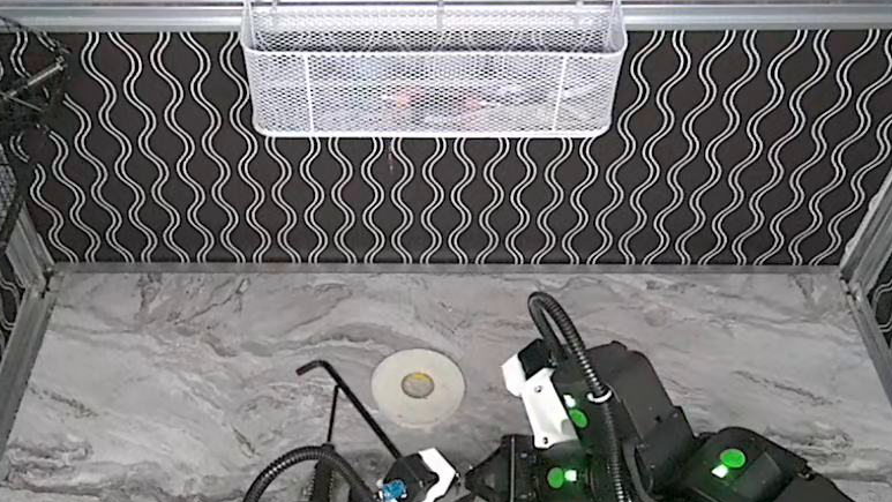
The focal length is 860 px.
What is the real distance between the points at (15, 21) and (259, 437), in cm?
53.5
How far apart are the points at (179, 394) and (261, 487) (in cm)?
53.9
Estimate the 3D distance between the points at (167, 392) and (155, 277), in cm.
19.6
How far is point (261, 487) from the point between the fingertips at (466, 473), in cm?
23.5
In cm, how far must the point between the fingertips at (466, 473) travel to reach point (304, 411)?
35.4
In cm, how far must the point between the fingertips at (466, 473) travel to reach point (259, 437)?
36.3
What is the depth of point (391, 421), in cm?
105.9
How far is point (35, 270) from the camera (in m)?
1.231
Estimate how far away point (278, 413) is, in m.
1.071
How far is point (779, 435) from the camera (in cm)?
105.4
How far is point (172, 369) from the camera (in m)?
1.116
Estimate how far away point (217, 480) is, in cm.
100.9
